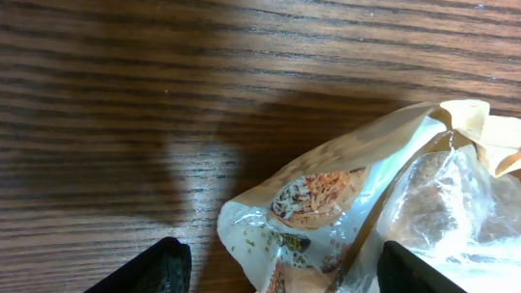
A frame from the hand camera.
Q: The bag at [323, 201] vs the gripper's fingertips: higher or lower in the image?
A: higher
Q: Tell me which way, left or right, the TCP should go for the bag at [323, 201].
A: right
